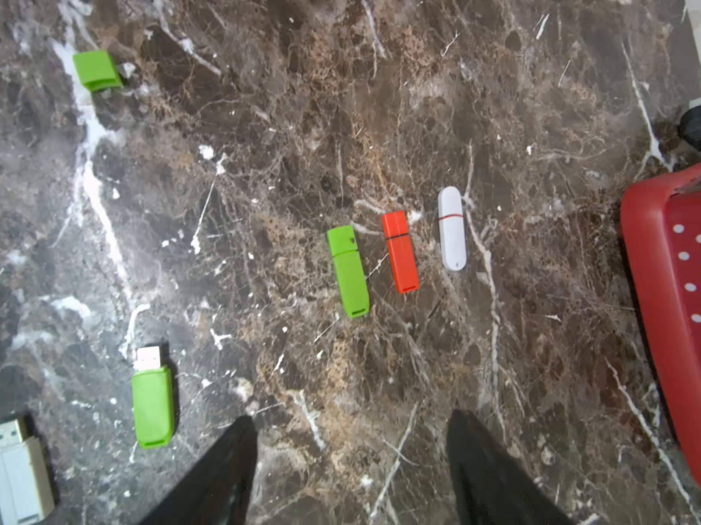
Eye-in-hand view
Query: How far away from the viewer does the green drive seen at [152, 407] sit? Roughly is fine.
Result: Approx. 175 mm.
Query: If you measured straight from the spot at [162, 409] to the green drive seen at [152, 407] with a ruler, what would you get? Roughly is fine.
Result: Approx. 5 mm.
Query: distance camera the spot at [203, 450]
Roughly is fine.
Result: Approx. 189 mm.
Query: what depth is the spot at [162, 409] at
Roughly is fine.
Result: Approx. 177 mm.
